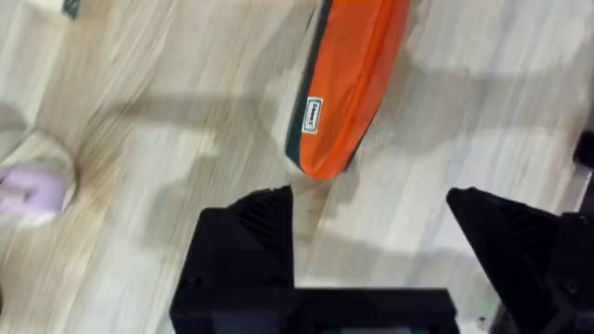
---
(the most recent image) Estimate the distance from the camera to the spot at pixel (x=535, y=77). 44.9 centimetres
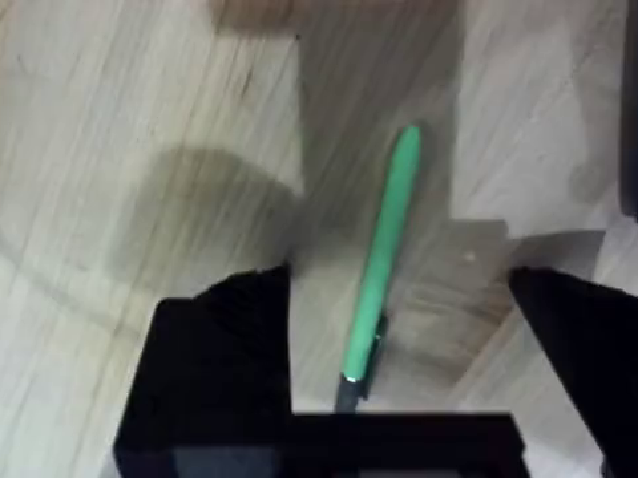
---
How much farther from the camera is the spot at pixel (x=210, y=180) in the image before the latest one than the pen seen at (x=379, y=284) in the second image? 17.5 centimetres
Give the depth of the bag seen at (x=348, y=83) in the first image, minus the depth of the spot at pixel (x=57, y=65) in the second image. 15.4 centimetres
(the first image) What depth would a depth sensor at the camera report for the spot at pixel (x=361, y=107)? 32.1 centimetres
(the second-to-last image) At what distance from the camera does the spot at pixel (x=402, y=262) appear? 43.4 centimetres
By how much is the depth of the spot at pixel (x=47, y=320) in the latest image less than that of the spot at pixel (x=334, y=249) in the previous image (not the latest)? 20.8 centimetres
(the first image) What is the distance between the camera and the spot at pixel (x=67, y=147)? 34.9 centimetres
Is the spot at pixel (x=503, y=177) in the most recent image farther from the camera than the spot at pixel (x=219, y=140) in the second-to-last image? No
